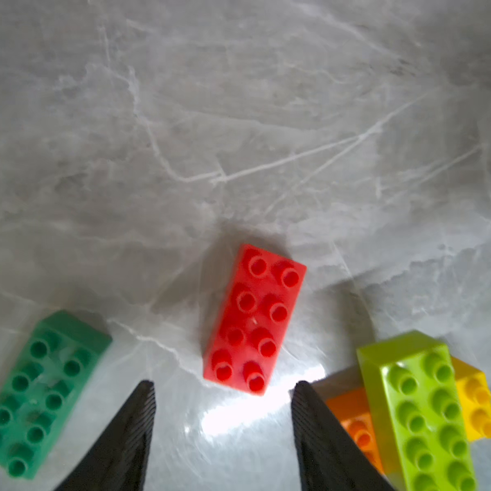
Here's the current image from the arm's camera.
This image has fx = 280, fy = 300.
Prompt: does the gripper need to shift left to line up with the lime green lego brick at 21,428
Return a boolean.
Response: true

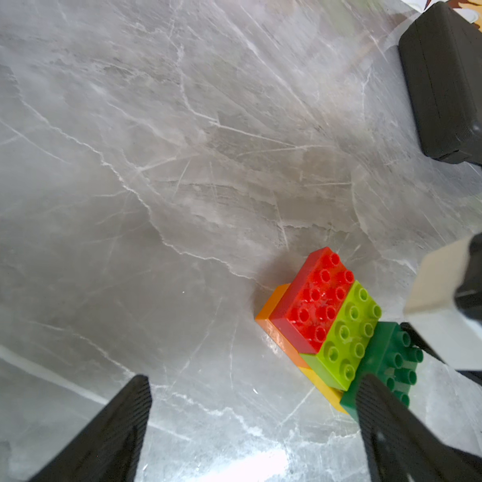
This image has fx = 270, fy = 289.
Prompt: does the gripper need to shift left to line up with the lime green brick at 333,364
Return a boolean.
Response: false

